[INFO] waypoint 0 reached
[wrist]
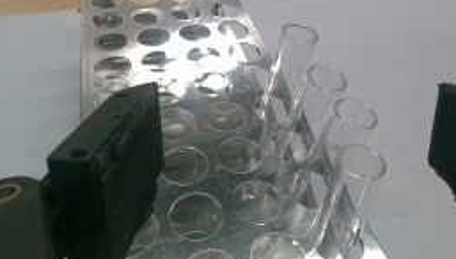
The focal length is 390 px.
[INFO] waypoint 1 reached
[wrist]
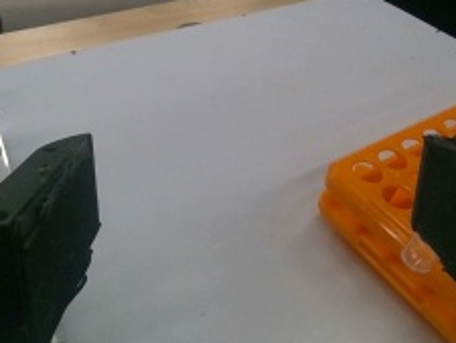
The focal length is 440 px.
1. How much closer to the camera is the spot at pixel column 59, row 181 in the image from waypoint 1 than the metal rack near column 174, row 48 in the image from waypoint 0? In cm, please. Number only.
13.3
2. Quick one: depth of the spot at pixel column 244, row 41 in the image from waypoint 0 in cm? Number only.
22.3
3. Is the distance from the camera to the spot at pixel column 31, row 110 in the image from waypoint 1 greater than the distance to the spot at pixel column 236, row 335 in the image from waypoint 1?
Yes
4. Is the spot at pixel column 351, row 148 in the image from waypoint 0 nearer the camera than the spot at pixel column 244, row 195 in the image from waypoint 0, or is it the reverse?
spot at pixel column 351, row 148 in the image from waypoint 0
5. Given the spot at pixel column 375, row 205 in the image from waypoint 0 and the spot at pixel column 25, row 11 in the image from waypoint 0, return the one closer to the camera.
spot at pixel column 375, row 205 in the image from waypoint 0
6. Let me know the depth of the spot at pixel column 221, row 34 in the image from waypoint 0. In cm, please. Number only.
22.6
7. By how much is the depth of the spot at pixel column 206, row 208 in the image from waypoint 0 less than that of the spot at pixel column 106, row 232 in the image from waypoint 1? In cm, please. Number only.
12.1
